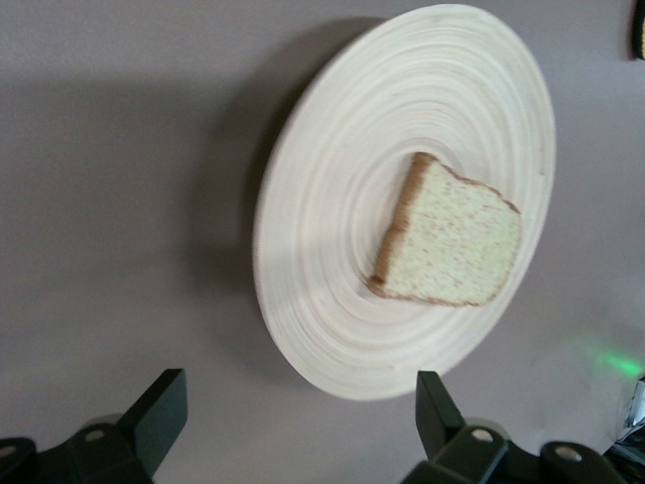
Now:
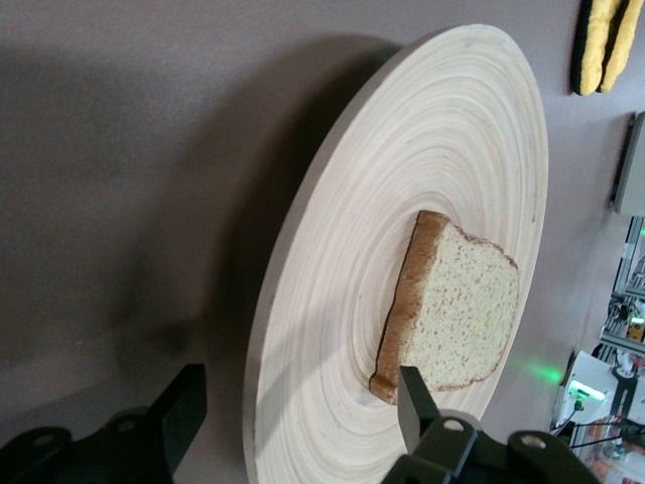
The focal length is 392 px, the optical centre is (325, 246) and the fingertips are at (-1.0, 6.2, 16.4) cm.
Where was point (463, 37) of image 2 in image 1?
[431, 14]
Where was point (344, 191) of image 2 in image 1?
[329, 126]
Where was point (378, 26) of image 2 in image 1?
[382, 10]
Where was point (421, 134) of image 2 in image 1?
[408, 89]
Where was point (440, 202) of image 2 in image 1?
[438, 148]
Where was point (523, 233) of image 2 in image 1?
[531, 185]
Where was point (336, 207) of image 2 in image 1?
[323, 134]
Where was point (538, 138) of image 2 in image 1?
[539, 97]
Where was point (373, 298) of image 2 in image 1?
[371, 215]
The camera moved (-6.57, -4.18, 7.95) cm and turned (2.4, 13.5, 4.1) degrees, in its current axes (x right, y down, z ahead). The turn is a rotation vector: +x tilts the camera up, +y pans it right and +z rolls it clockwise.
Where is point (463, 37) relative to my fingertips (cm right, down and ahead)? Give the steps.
Match in image 1: (431, 14)
Lens distortion: small
Corrected for the turn = (431, 14) rotated by (-2.4, -13.5, -4.1) degrees = (320, 39)
Shift in x = 320 - 463 = -143 px
Pixels from centre = 320 - 325 = -5 px
Depth = (focal length * move right - pixels from centre * move ahead) / shift = (392 * (-6.57) - (-5) * 7.95) / (-143) = (-2575.44 - (-39.75)) / (-143) = -2535.69 / (-143) = 17.7 cm
Right of the camera = (x - centre x) * depth / focal length = (463 - 325) * 17.7 / 392 = 6.2 cm
Down from the camera = (y - centre y) * depth / focal length = (37 - 246) * 17.7 / 392 = -9.4 cm
Offset = (right, down, depth) - fingertips = (6.2, -9.4, 17.7) - (-1.0, 6.2, 16.4) = (7.2, -15.6, 1.3) cm
If I closed now, would that point be between the fingertips? no
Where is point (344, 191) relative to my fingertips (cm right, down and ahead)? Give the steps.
Match in image 1: (329, 126)
Lens distortion: small
Corrected for the turn = (329, 126) rotated by (-2.4, -13.5, -4.1) degrees = (227, 144)
Shift in x = 227 - 344 = -117 px
Pixels from centre = 227 - 325 = -98 px
Depth = (focal length * move right - pixels from centre * move ahead) / shift = (392 * (-6.57) - (-98) * 7.95) / (-117) = (-2575.44 - (-779.1)) / (-117) = -1796.34 / (-117) = 15.4 cm
Right of the camera = (x - centre x) * depth / focal length = (344 - 325) * 15.4 / 392 = 0.7 cm
Down from the camera = (y - centre y) * depth / focal length = (191 - 246) * 15.4 / 392 = -2.2 cm
Offset = (right, down, depth) - fingertips = (0.7, -2.2, 15.4) - (-1.0, 6.2, 16.4) = (1.7, -8.4, -1.0) cm
If I closed now, would that point be between the fingertips? no
